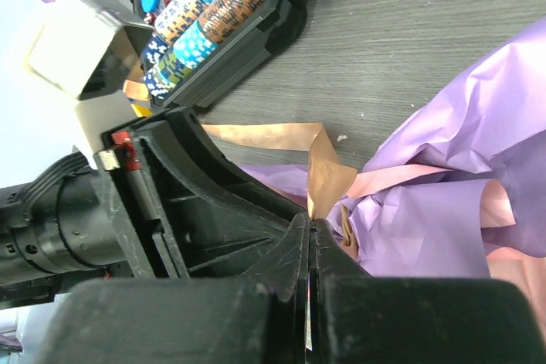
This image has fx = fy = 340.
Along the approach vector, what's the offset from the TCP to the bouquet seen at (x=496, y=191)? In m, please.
0.021 m
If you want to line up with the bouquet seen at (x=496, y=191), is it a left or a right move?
right
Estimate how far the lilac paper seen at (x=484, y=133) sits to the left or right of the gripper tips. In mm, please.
right 80 mm
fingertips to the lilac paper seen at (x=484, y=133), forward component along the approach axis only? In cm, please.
3.4 cm
